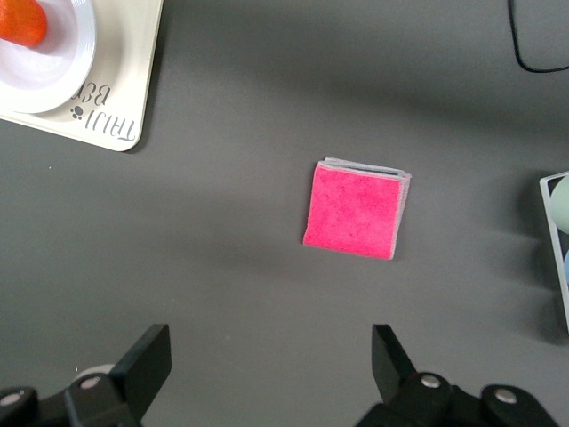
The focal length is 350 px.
Input: The spot at (80, 184) from the spot at (297, 195), distance?
1: 1.26m
2: 0.34m
3: 0.65m
Output: 2: 0.34m
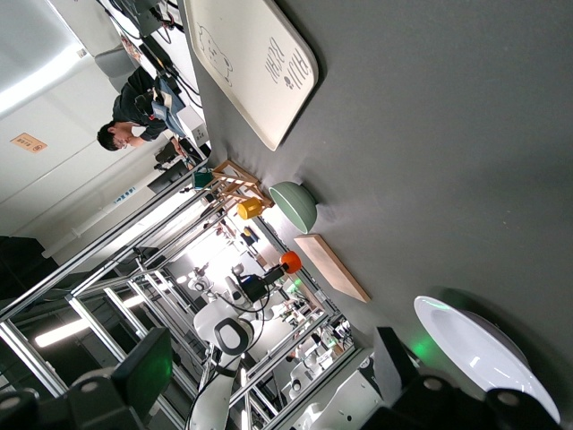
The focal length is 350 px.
Input: The spot at (170, 361) from the spot at (16, 398), distance?
1: 0.03m
2: 0.02m
3: 0.11m
4: 0.06m
Output: 4: 0.06m
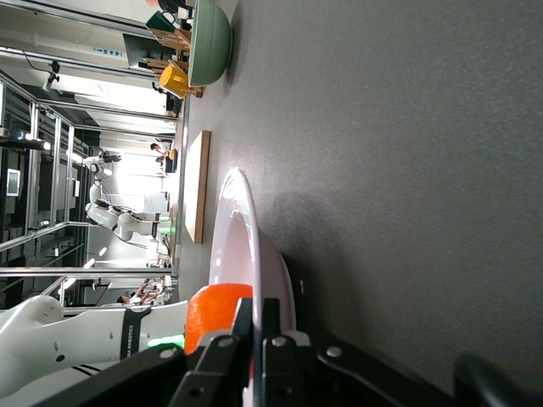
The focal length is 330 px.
Input: The spot at (405, 60) from the spot at (360, 85), distance?
1: 0.05m
2: 0.08m
3: 0.03m
Output: 3: 0.03m
